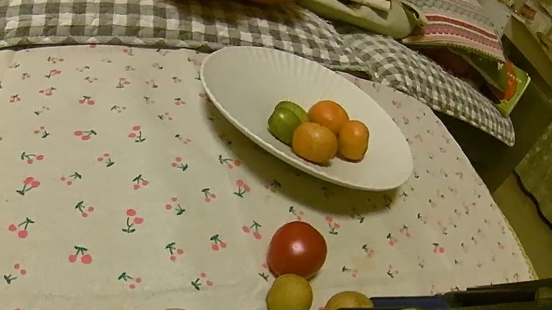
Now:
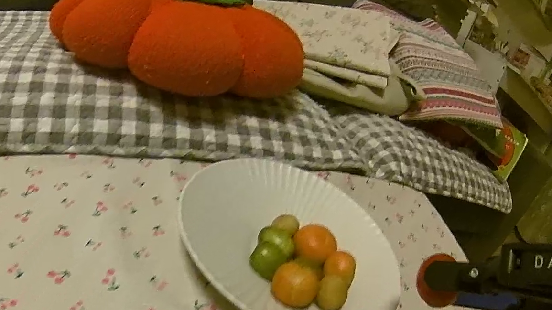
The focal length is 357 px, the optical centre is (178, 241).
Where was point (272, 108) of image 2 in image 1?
[281, 15]
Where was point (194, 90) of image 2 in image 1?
out of view
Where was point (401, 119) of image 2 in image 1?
[404, 42]
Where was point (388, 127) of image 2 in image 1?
[392, 46]
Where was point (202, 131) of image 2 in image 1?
[216, 27]
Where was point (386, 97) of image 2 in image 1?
[389, 19]
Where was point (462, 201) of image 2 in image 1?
[466, 124]
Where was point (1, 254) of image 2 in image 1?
[26, 120]
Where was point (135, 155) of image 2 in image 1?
[153, 45]
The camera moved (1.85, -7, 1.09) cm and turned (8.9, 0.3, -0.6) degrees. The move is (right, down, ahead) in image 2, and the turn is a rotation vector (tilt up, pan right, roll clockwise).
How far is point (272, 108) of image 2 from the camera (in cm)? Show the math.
In image 1: (281, 15)
Lens distortion: too large to triangulate
Depth ≈ 44.8 cm
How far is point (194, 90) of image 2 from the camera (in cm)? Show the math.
In image 1: out of view, so can't triangulate
Depth ≈ 37.4 cm
